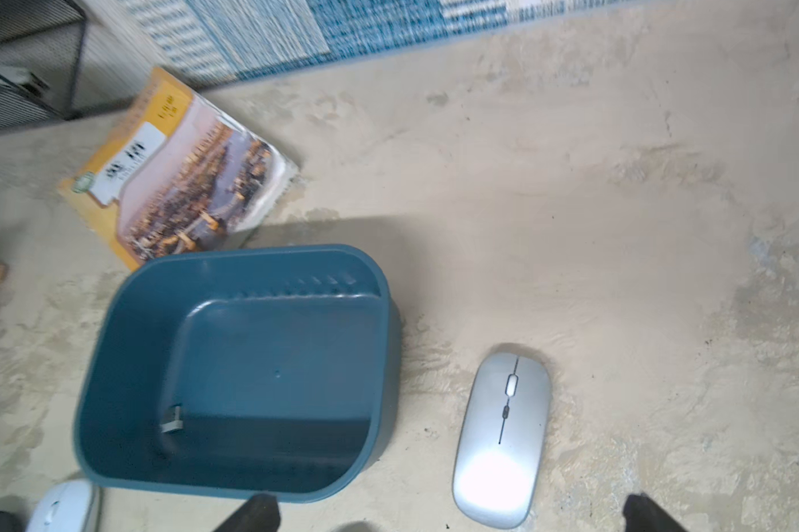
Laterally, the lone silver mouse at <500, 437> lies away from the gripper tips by 34 mm to the right.
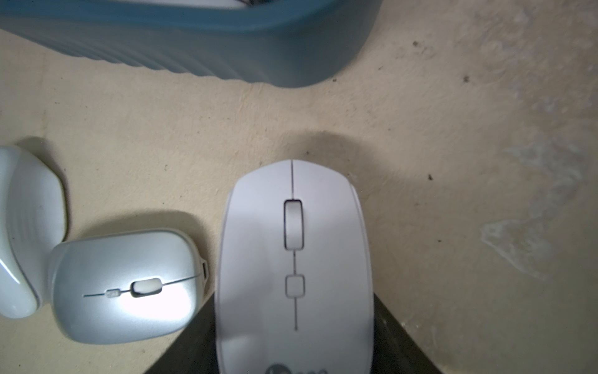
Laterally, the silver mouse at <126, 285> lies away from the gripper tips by 94 mm to the left.
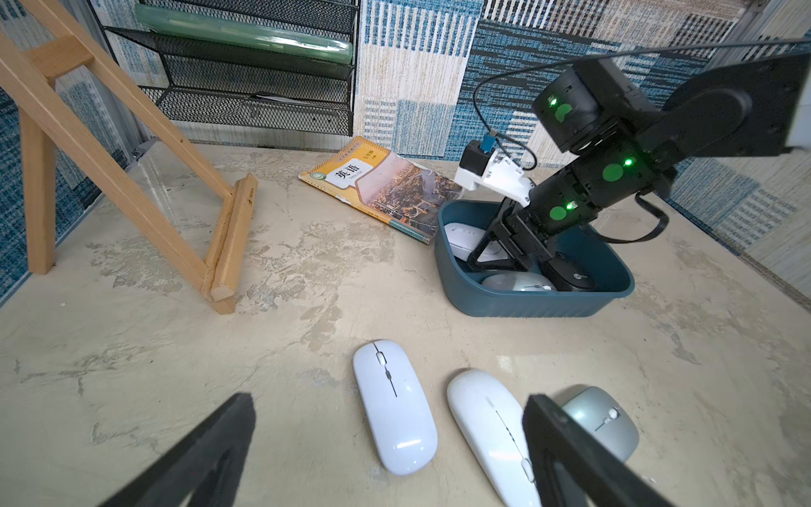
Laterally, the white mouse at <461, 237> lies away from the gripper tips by 100 mm to the right.
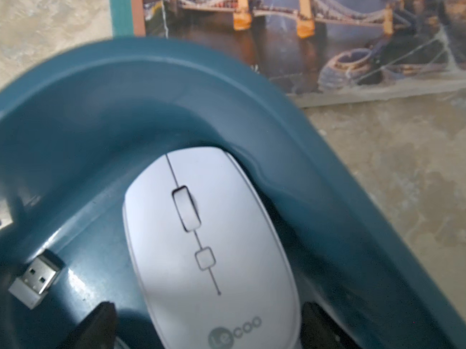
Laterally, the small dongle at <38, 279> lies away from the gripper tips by 82 mm to the left.
